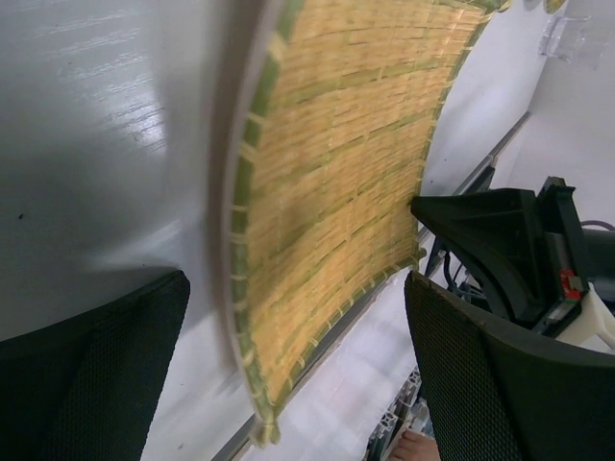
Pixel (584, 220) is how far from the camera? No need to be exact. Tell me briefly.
Estimated at 695 millimetres.
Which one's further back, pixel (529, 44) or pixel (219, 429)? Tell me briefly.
It's pixel (529, 44).
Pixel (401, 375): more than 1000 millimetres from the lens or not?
No
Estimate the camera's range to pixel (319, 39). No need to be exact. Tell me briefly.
The depth is 144 millimetres.
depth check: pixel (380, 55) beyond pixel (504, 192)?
No
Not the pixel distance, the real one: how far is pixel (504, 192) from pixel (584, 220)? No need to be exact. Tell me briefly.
Around 558 millimetres, point to point.
